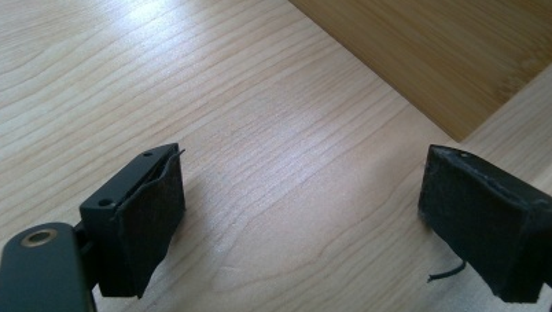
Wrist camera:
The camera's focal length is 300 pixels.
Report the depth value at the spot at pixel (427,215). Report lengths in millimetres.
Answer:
94
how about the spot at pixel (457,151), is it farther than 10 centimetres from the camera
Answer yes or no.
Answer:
no
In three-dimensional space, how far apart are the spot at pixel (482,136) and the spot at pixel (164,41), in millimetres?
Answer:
139
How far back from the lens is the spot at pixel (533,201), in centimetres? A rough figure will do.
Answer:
6
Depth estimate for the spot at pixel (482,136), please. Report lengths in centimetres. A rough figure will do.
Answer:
11
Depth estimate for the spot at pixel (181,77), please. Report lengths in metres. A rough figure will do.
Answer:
0.13
